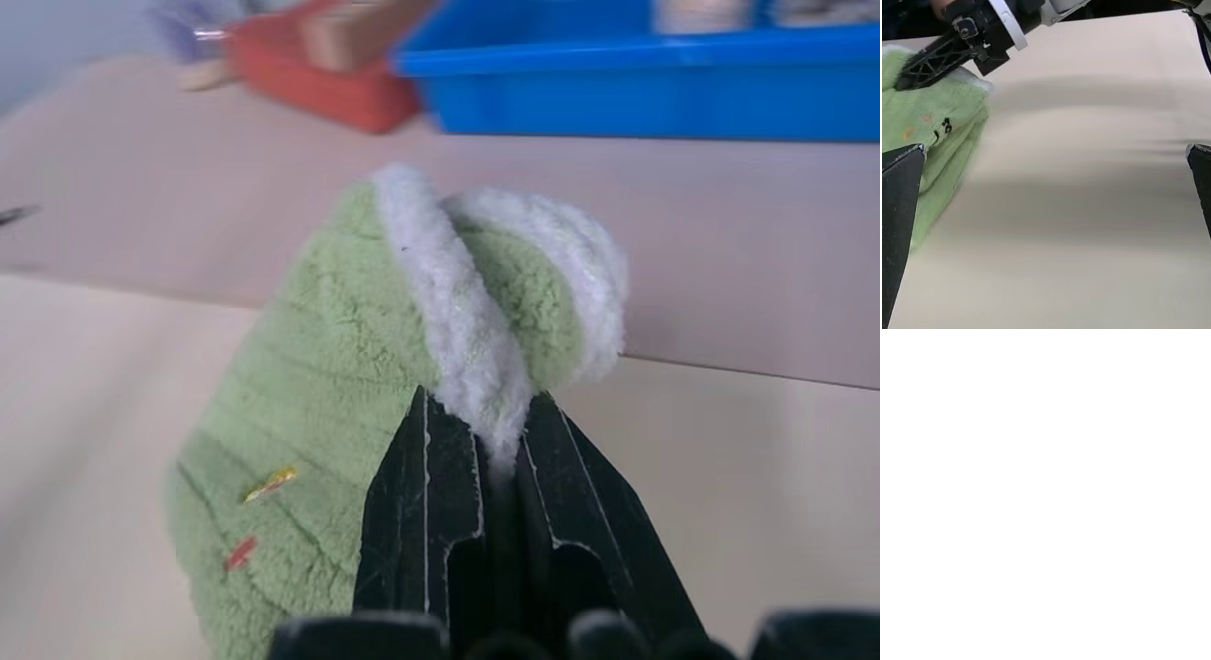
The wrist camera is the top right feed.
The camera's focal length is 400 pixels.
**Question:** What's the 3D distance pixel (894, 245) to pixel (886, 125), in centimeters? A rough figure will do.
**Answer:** 27 centimeters

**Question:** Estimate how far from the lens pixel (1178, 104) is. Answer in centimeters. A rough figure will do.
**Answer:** 41 centimeters

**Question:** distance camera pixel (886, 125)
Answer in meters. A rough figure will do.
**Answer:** 0.32 meters

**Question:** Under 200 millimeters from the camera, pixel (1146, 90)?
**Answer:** No

